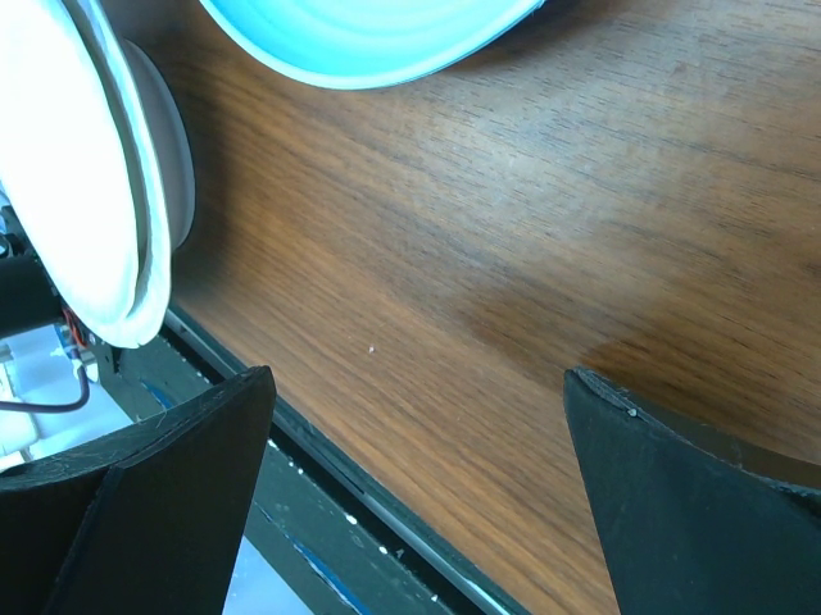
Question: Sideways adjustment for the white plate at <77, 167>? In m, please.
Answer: left 0.167 metres

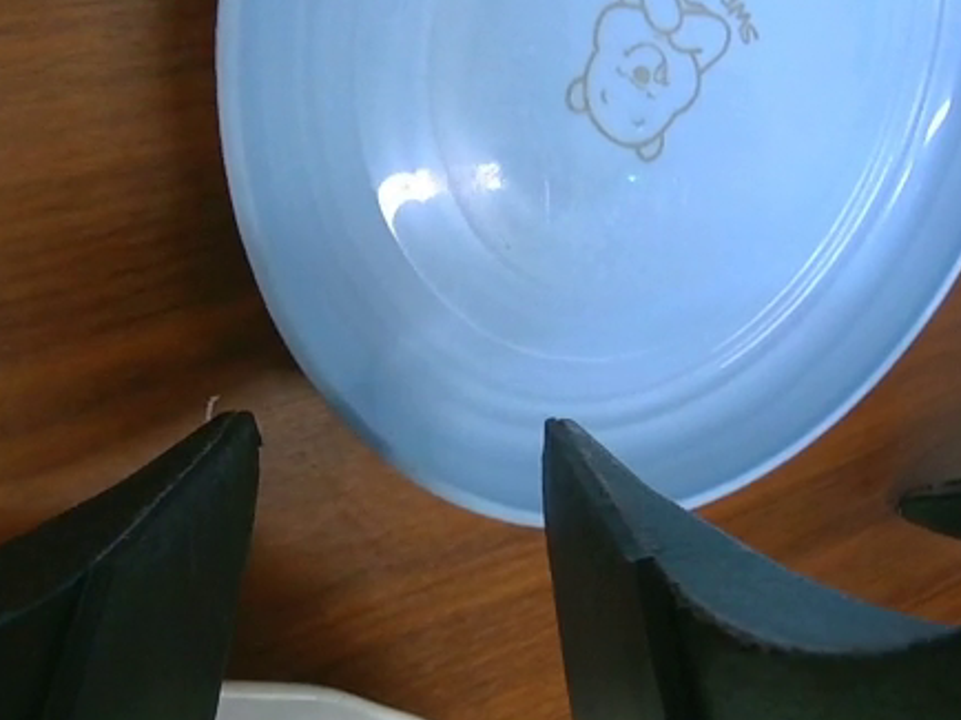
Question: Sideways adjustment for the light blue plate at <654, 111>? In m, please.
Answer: right 0.054 metres

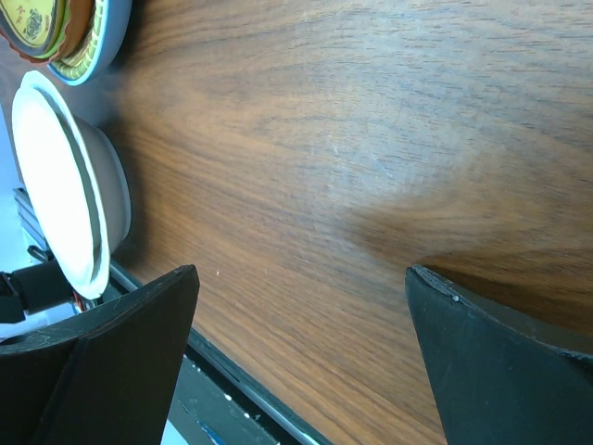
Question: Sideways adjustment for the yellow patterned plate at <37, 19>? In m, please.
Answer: left 0.201 metres

